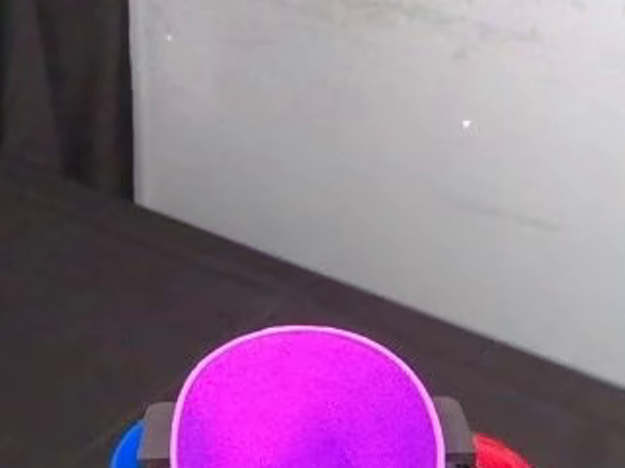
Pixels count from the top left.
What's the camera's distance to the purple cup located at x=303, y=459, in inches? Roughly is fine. 8 in
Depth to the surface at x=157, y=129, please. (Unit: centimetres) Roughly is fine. 103 cm
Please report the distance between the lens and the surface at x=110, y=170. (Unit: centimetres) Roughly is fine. 102 cm
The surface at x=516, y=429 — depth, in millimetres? 449 mm
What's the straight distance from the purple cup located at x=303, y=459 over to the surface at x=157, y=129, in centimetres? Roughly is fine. 88 cm
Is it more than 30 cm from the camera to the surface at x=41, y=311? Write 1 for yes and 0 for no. 1
